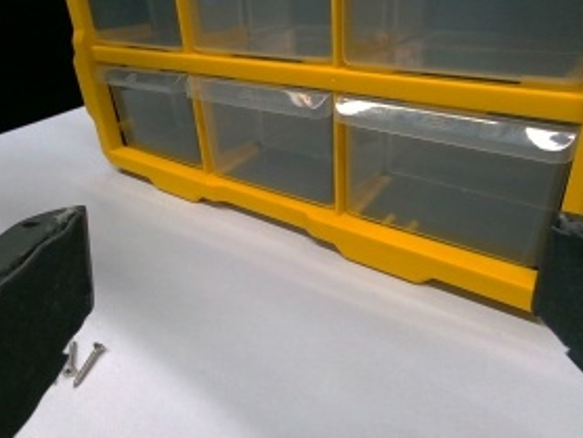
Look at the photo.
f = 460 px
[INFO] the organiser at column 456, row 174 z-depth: 239 mm
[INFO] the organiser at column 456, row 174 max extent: 110 mm
